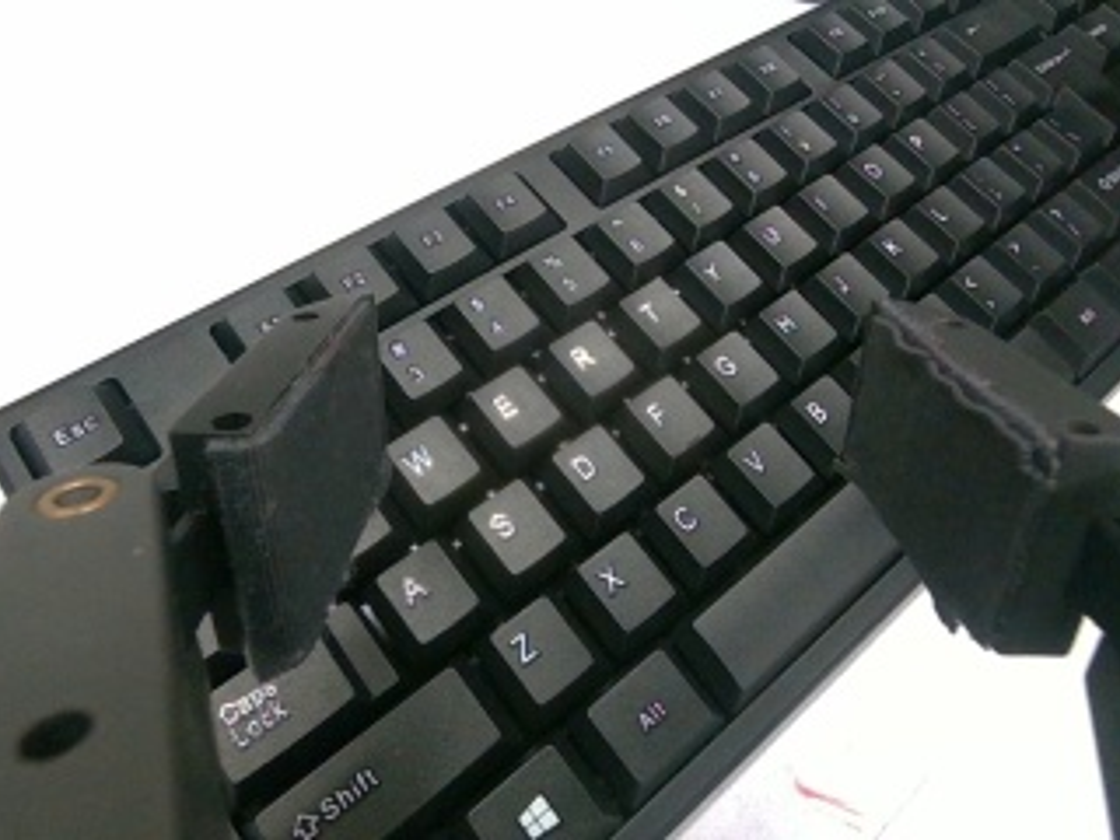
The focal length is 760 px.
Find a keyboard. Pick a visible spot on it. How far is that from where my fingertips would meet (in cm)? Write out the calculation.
Where the fingertips would meet: pixel (600, 387), depth ≈ 10.8 cm
Keyboard: pixel (1013, 162), depth ≈ 19.6 cm
Forward = object depth - fingertip depth = 19.6 - 10.8 = 8.8 cm
Right of the fingertips ≈ 11.1 cm
Down from the fingertips ≈ -6.2 cm
Total distance = sqrt(forward^2 + right^2 + down^2) = sqrt(8.8^2 + 11.1^2 + (-6.2)^2) = 15.5 cm
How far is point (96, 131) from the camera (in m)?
0.188
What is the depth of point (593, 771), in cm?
12.3
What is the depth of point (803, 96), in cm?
20.0
